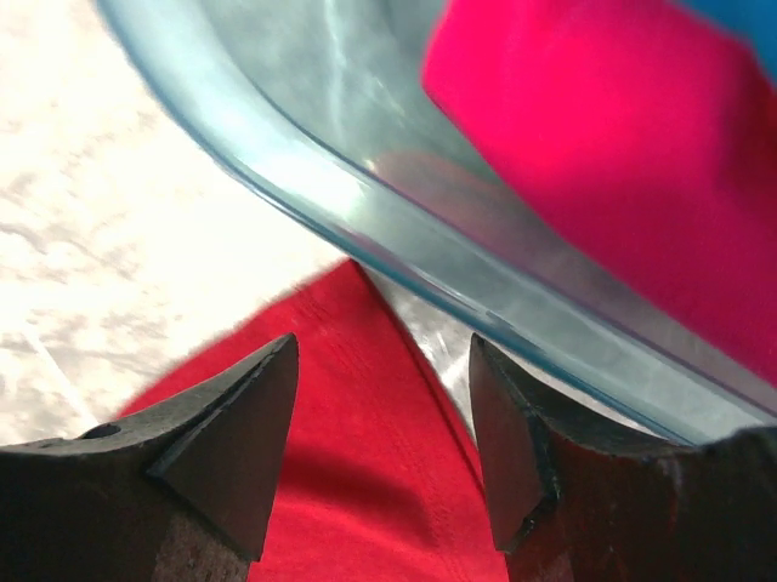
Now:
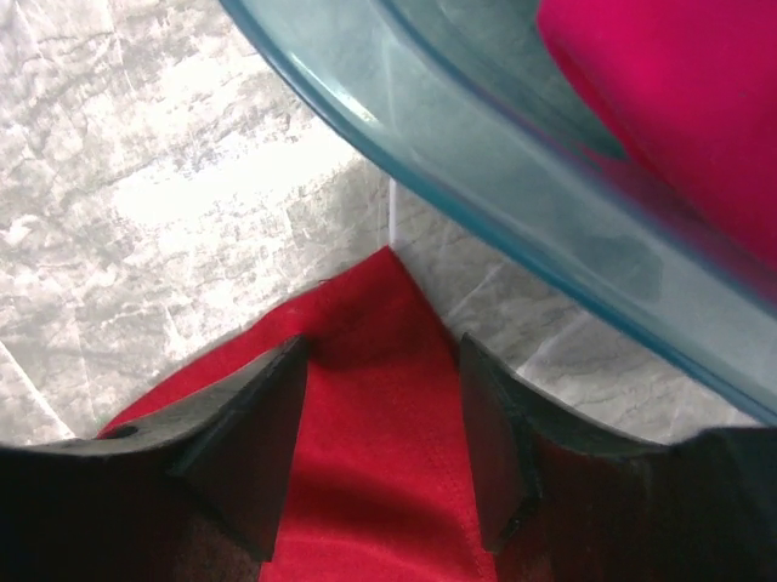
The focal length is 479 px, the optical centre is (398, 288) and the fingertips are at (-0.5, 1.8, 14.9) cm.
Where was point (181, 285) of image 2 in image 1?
[183, 298]
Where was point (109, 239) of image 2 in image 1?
[128, 262]
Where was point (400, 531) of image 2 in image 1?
[366, 503]
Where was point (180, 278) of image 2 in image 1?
[182, 292]
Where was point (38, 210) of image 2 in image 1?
[73, 240]
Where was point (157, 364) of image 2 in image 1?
[163, 363]
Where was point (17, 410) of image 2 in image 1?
[53, 404]
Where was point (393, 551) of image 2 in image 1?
[361, 520]
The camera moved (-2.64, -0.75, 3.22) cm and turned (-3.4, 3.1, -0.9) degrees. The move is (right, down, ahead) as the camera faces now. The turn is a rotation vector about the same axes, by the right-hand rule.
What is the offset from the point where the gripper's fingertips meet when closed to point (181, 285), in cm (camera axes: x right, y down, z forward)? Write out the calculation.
Same point in image 1: (183, 298)
Lens distortion: small
Corrected for the turn = (183, 298) rotated by (3.4, -3.1, 0.9) degrees = (151, 266)
Disparity in x = 151 - 181 = -30 px
Pixels from centre = 151 - 398 = -247 px
Depth = (focal length · move right - pixels from centre · move ahead) / disparity = (479 · (-2.64) - (-247) · 3.22) / (-30) = (-1264.56 - (-795.34)) / (-30) = -469.22 / (-30) = 15.6 cm
Right of the camera = (x - centre x) · depth / focal length = (181 - 398) · 15.6 / 479 = -7.1 cm
Down from the camera = (y - centre y) · depth / focal length = (285 - 288) · 15.6 / 479 = -0.1 cm
Offset = (right, down, depth) - fingertips = (-7.1, -0.1, 15.6) - (-0.5, 1.8, 14.9) = (-6.6, -1.9, 0.7) cm
If I closed now, would that point be between the fingertips? no
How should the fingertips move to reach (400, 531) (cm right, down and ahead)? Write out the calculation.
Same point in image 1: (366, 503)
Lens distortion: small
Corrected for the turn = (366, 503) rotated by (3.4, -3.1, 0.9) degrees = (338, 470)
Disparity in x = 338 - 400 = -62 px
Pixels from centre = 338 - 398 = -60 px
Depth = (focal length · move right - pixels from centre · move ahead) / disparity = (479 · (-2.64) - (-60) · 3.22) / (-62) = (-1264.56 - (-193.2)) / (-62) = -1071.36 / (-62) = 17.3 cm
Right of the camera = (x - centre x) · depth / focal length = (400 - 398) · 17.3 / 479 = 0.1 cm
Down from the camera = (y - centre y) · depth / focal length = (531 - 288) · 17.3 / 479 = 8.8 cm
Offset = (right, down, depth) - fingertips = (0.1, 8.8, 17.3) - (-0.5, 1.8, 14.9) = (0.6, 7.0, 2.4) cm
If I closed now, would that point be between the fingertips? no
